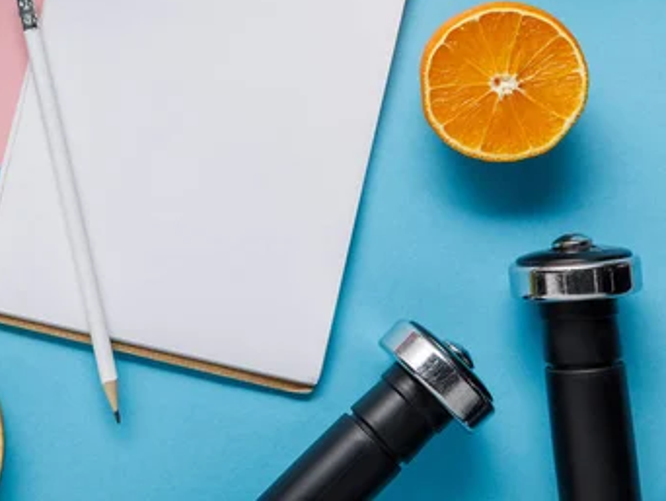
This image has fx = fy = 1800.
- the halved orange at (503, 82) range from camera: 75.7 cm
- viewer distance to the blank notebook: 78.8 cm
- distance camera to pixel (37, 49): 78.2 cm
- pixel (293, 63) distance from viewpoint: 78.9 cm
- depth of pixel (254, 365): 78.7 cm
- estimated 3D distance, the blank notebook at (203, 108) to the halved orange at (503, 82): 12.8 cm
